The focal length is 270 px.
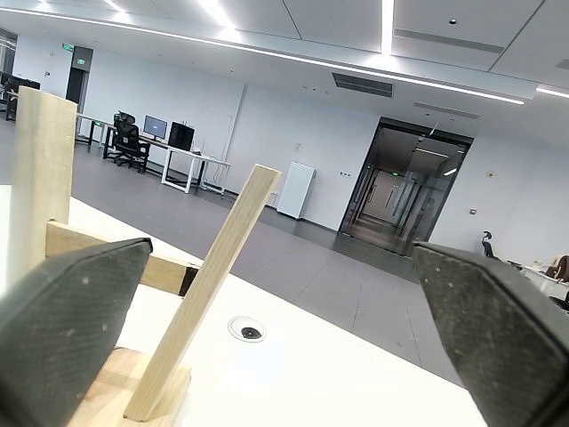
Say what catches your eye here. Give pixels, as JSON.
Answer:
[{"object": "cable grommet", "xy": [246, 331]}]

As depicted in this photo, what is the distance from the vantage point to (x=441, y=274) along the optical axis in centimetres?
7.9

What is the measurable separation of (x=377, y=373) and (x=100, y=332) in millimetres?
405

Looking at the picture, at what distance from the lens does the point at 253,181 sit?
16.5 cm

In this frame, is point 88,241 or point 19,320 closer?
point 19,320

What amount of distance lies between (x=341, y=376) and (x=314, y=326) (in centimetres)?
10.2

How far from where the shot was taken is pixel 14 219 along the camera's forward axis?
18.3 centimetres

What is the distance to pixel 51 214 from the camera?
193 mm

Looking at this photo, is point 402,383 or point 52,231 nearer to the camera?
point 52,231

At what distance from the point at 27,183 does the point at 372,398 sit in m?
0.400

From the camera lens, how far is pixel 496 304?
0.191 ft

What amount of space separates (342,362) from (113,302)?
375mm

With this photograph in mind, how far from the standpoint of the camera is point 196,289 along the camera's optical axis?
16.9cm

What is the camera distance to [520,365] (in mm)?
52

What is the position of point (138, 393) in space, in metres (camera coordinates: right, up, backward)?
(-0.101, -0.115, -0.186)

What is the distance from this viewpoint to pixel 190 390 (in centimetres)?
26.6

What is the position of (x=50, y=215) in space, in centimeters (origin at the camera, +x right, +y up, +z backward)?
(-16.8, 0.8, -19.3)

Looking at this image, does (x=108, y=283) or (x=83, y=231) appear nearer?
(x=108, y=283)
